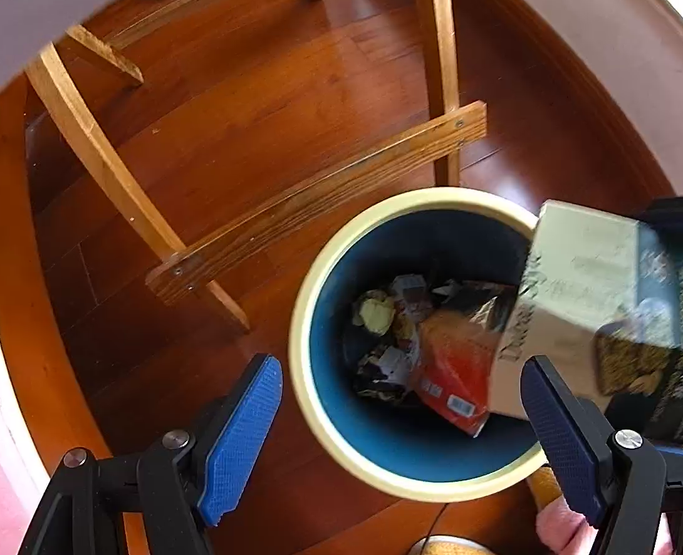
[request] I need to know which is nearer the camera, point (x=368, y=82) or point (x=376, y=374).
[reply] Point (x=376, y=374).
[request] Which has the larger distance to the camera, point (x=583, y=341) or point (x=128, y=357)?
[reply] Point (x=128, y=357).
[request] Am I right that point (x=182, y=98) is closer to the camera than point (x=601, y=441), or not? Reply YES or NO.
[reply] NO.
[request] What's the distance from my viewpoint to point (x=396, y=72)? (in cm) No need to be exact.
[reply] About 62 centimeters.
